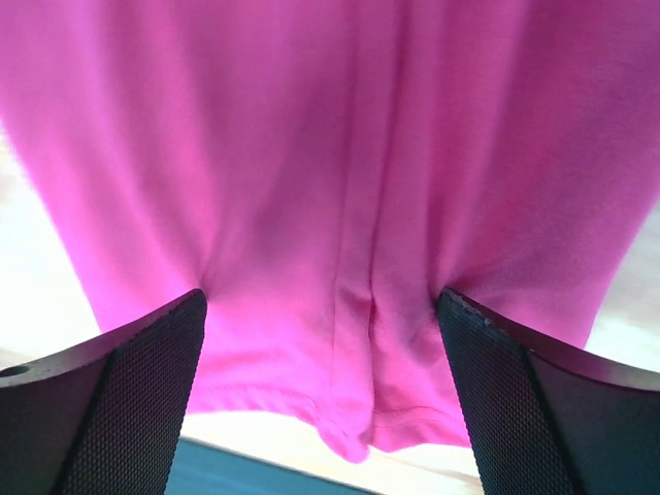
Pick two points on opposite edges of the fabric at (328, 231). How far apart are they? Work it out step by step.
Physical size ≈ 19.4 cm
Edge pixels: (59, 231), (636, 231)
Size in the image = 636 - 59 = 577 px
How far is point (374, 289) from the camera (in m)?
0.143
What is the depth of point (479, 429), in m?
0.112
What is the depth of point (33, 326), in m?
0.191
